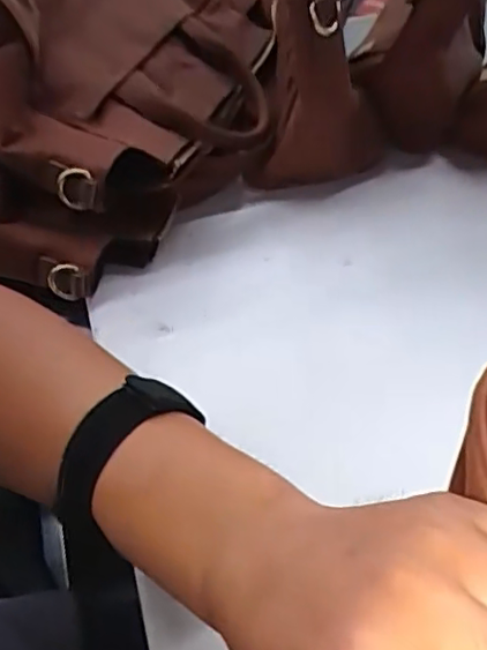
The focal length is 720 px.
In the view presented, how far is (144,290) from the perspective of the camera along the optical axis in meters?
0.523

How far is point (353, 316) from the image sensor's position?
522 millimetres

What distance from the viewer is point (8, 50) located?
18.75 inches

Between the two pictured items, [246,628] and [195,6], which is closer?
[246,628]

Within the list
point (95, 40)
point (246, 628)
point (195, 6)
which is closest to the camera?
point (246, 628)

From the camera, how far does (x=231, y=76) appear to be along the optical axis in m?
0.609

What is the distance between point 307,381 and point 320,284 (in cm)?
7.1

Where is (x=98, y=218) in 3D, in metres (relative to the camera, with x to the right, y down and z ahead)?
(-0.105, -0.077, 0.517)

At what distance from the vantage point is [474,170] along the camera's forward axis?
0.638 m

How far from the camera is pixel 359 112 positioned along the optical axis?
0.564 meters

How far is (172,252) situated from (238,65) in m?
0.178

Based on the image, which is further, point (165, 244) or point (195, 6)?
point (195, 6)

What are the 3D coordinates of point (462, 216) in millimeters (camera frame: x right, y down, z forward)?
(166, -83, 560)

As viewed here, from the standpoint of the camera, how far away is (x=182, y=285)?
20.86 inches

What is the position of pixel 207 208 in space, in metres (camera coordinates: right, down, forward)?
(-0.029, -0.093, 0.577)

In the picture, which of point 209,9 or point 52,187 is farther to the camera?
point 209,9

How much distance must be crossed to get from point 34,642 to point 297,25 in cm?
43.7

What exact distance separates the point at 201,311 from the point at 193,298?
0.011 meters

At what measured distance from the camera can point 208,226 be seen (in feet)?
1.862

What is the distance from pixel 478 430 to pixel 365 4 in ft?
3.282

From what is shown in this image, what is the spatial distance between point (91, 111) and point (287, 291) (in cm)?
18.8

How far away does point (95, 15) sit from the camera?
1.787 feet

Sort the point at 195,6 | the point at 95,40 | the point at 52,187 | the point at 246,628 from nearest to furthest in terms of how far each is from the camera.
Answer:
the point at 246,628 < the point at 52,187 < the point at 95,40 < the point at 195,6
